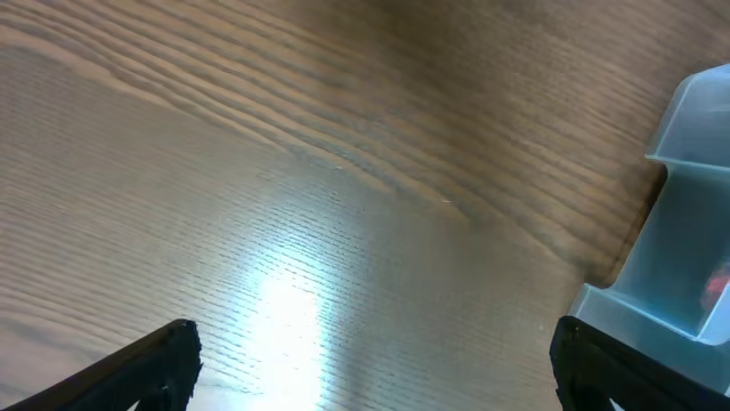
**Question:** Which of the spot at pixel [147, 344] or the spot at pixel [151, 259] is the shorter distance from the camera?
**Answer:** spot at pixel [147, 344]

**Question:** The spot at pixel [215, 316] is how far from the camera, in cm? Round it.
**Answer:** 27

**Question:** Range to the spot at pixel [347, 162], in cm? Round it.
**Answer:** 26

**Question:** camera to the spot at pixel [295, 337] distance pls
[cm] Round it.
**Answer:** 28

